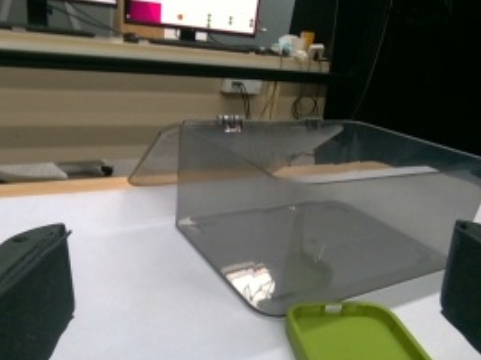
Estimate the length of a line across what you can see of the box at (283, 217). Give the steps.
Physical size ≈ 25.4 cm
Opposite edges: (176, 217), (471, 217)
Size in the image = 471 − 176 = 295 px
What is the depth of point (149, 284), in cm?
28.7
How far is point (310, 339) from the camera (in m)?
0.246
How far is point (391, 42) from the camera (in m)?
1.344
